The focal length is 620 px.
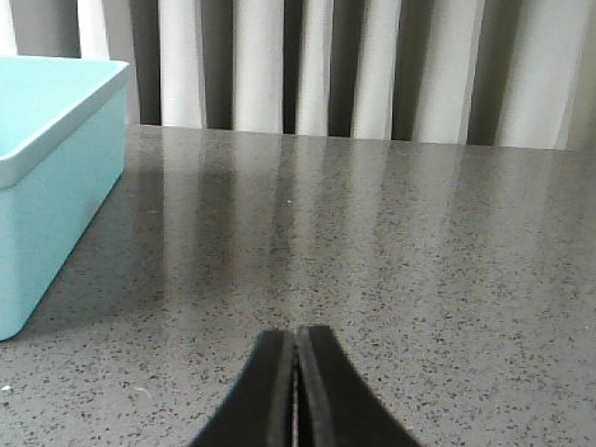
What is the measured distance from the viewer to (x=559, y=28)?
71.0 cm

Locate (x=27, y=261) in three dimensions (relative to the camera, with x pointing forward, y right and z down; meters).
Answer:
(0.349, -0.149, 0.021)

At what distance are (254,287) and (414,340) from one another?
114 millimetres

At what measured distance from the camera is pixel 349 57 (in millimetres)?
753

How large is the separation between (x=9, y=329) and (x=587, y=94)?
2.212 feet

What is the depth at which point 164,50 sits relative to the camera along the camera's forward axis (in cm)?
75.2

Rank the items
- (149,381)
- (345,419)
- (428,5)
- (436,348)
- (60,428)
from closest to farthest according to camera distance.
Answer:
(345,419), (60,428), (149,381), (436,348), (428,5)

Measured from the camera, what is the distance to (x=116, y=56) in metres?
0.749

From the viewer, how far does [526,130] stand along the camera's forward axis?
76.4cm

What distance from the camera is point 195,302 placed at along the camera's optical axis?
1.294 ft

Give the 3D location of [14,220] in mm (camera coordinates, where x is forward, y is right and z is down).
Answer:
(324, -145, -1)

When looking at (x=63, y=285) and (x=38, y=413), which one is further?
(x=63, y=285)

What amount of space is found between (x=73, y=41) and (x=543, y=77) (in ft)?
1.889

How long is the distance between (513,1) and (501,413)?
0.556 meters

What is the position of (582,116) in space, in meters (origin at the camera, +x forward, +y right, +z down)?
(0.753, 0.345, -0.130)

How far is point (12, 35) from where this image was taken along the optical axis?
2.387ft

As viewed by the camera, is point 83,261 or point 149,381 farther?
point 83,261

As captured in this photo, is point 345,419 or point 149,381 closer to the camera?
point 345,419

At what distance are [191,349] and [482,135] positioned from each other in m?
0.550

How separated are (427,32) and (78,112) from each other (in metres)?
0.452

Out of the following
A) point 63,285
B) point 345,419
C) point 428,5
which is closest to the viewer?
point 345,419

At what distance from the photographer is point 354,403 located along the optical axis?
85mm

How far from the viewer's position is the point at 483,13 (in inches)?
28.37
